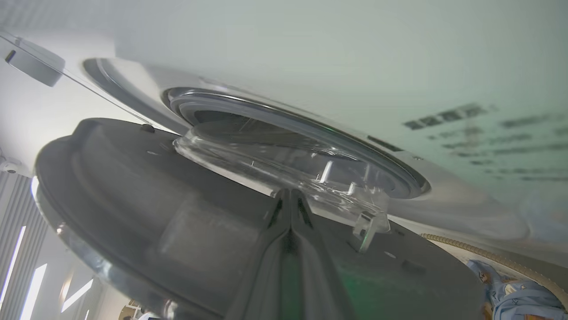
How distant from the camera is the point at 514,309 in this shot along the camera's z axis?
27.8cm
